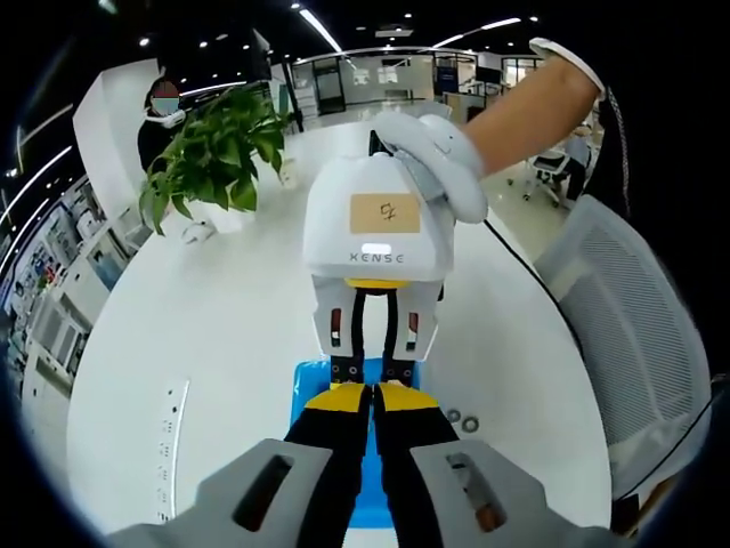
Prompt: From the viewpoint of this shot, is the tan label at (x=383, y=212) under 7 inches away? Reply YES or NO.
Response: YES

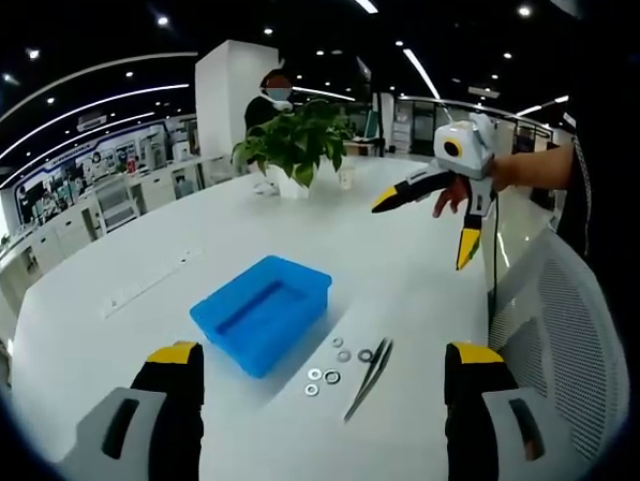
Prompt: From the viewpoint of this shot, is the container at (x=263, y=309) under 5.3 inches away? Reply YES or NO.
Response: NO

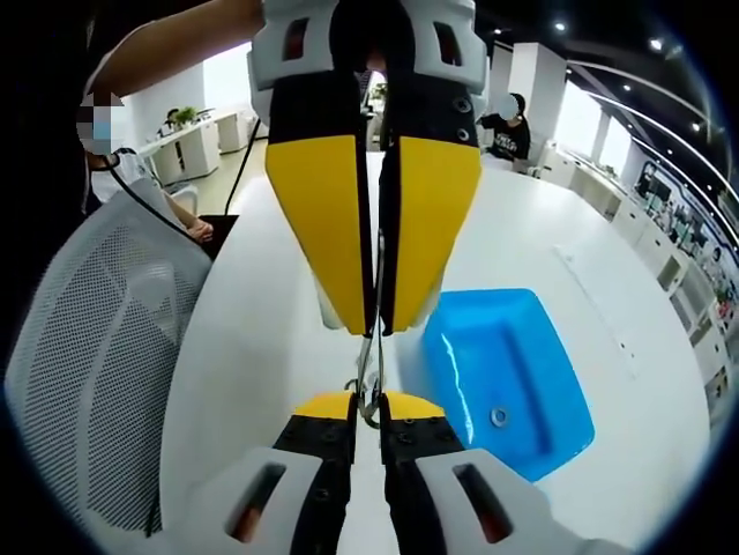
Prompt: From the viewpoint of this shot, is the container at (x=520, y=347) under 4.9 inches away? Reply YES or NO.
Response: NO

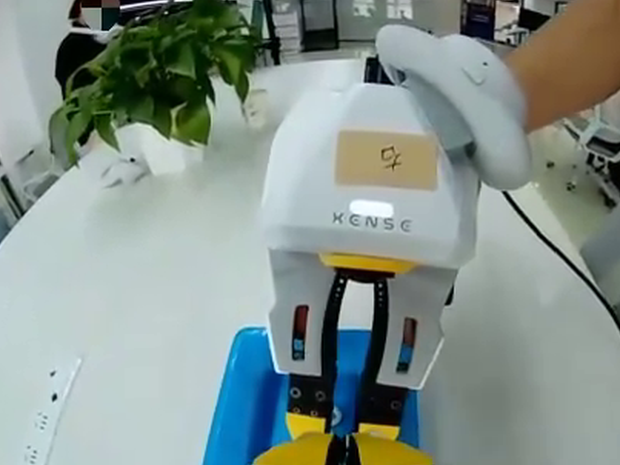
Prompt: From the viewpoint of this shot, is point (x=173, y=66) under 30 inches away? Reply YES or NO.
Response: YES

